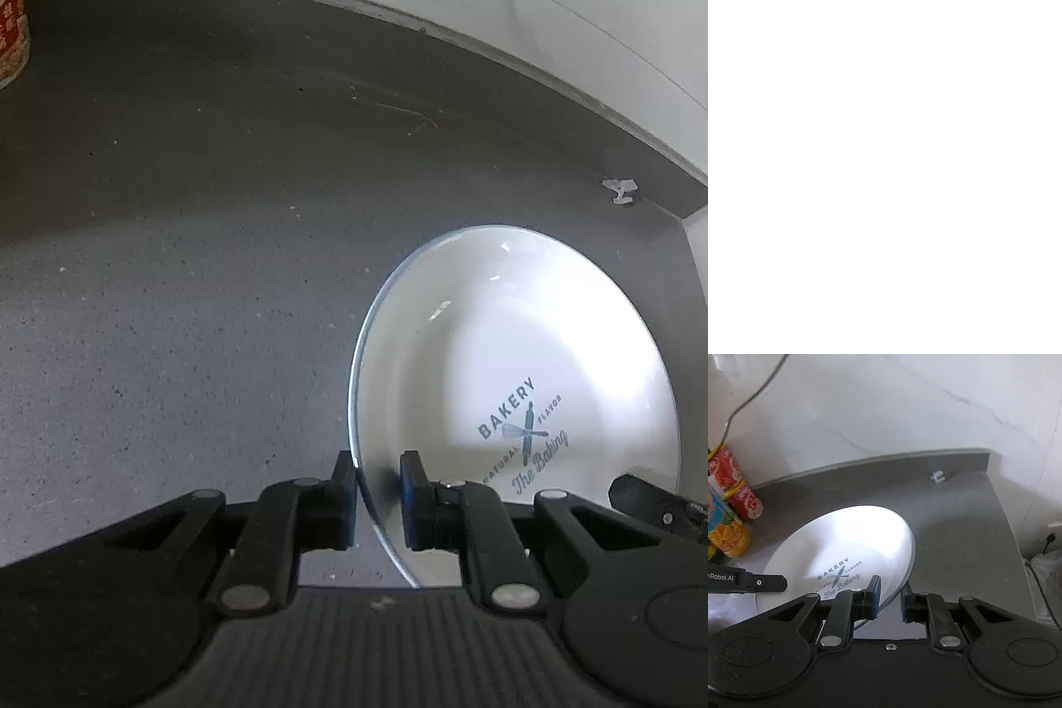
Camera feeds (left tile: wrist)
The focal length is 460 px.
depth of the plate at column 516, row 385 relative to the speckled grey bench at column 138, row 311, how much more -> 3.5 cm
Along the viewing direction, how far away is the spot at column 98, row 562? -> 6.3 cm
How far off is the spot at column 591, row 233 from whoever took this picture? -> 26.9 cm
